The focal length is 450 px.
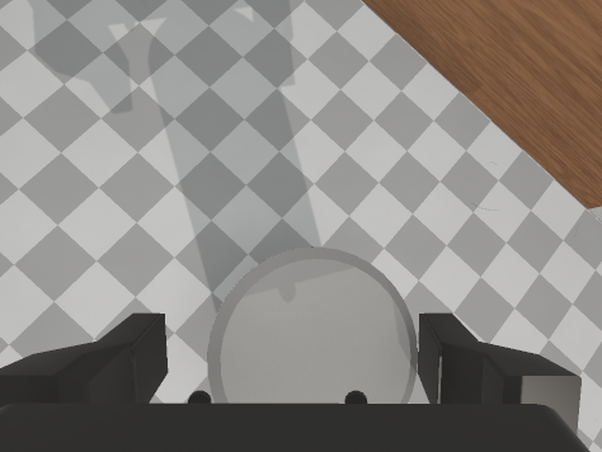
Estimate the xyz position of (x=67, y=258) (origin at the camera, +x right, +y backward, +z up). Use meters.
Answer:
(-0.124, -0.248, -0.017)

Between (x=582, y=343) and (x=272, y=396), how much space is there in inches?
9.29

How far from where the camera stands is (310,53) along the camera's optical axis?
0.281 m

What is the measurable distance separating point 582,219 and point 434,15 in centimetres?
52.3

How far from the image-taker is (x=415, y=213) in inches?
10.89

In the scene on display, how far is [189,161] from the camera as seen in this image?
0.262 m

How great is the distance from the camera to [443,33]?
712 millimetres

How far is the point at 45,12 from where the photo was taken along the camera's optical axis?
0.262 m

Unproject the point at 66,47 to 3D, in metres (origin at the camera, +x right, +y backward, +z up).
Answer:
(-0.136, -0.261, 0.104)

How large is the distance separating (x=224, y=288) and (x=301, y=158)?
0.291 feet

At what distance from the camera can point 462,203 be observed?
282 millimetres

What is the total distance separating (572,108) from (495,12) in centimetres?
18.4

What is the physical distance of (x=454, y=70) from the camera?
0.762 meters

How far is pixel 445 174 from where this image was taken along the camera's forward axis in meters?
0.282

